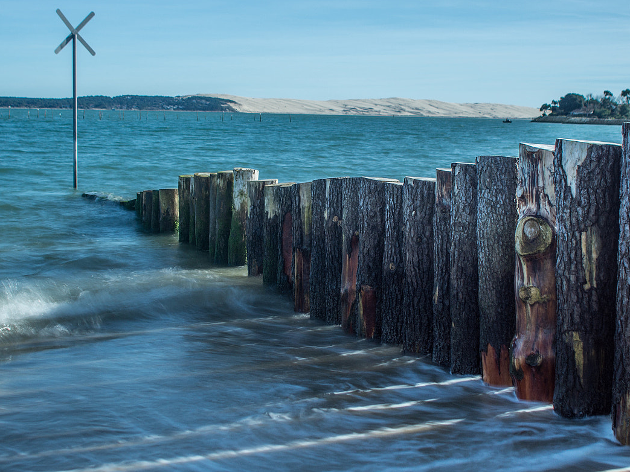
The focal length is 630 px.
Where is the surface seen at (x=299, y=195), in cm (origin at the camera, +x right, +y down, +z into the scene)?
(-15, -42, 642)

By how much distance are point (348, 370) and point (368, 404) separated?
61 cm

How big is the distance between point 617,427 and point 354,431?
1.44m

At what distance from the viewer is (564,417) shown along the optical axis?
12.4ft

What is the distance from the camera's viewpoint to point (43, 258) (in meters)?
9.45

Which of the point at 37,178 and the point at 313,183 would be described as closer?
the point at 313,183

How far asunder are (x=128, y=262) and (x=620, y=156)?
725cm

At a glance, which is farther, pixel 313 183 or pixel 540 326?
pixel 313 183

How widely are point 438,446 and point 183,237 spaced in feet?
23.7

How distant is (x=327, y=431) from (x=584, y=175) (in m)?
2.06

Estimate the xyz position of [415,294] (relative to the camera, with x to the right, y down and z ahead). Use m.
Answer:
(0.79, 0.45, 4.96)

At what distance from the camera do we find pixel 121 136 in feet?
184

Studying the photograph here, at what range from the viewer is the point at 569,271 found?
3542mm

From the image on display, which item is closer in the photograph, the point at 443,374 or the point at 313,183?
the point at 443,374

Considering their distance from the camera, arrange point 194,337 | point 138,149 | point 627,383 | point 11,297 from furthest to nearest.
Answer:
point 138,149
point 11,297
point 194,337
point 627,383

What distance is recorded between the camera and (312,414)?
3.98 m

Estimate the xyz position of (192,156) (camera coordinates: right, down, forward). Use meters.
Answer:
(-6.41, -4.19, 32.85)

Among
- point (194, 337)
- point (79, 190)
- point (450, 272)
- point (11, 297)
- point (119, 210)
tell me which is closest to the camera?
point (450, 272)

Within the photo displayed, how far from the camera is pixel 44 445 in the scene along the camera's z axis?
11.7 feet

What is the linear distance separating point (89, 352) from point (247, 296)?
2.10 meters

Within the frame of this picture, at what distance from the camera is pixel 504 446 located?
3596mm

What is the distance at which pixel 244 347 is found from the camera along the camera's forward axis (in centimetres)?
542

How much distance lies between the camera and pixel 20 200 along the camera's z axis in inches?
626
